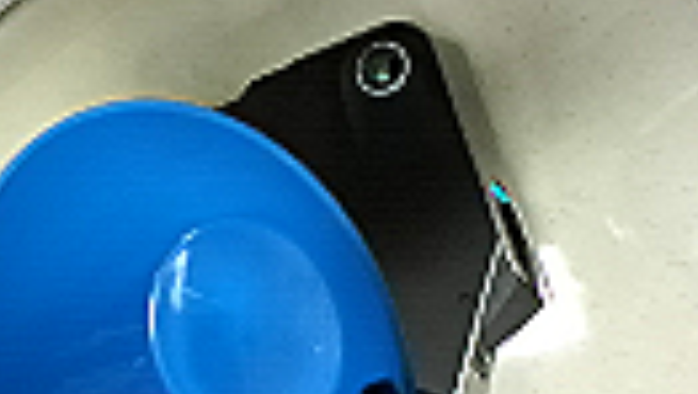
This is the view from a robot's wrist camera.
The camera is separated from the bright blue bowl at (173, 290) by 20 cm.
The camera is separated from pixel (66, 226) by 18 cm.
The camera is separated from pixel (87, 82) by 101 cm.
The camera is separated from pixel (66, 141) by 16 cm.
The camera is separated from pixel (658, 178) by 64 cm.
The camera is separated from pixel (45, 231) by 18 cm.
